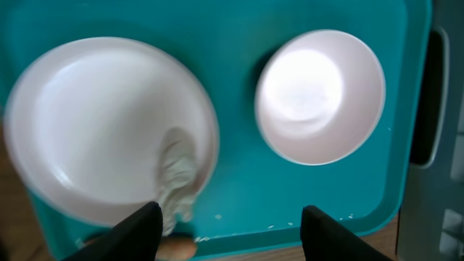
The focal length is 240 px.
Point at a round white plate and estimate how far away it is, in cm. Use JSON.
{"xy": [105, 93], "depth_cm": 22.5}
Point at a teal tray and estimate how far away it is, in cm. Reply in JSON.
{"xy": [222, 35], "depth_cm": 22.8}
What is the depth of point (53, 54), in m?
0.199
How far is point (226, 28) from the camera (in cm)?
22.7
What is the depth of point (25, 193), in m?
0.248
